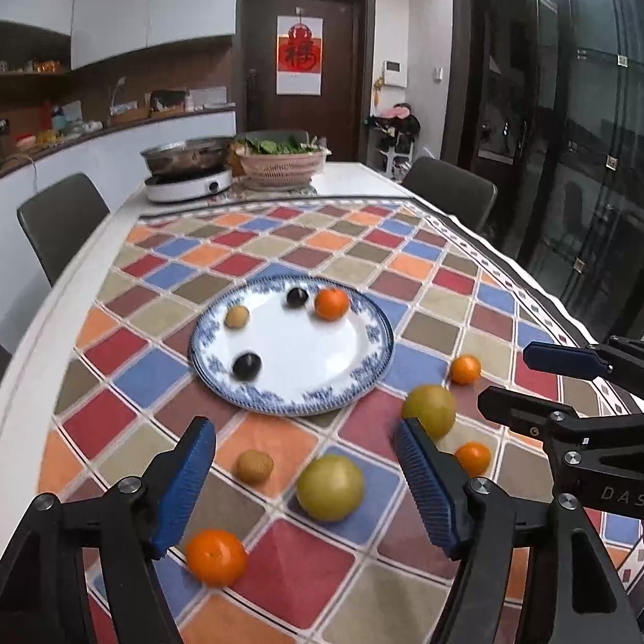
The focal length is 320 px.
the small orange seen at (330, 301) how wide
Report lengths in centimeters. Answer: 4.0 centimeters
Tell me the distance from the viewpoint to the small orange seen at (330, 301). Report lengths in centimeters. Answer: 36.3 centimeters
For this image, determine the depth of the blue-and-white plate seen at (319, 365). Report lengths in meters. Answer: 0.324 meters
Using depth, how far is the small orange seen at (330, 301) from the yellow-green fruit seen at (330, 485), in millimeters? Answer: 219 millimeters
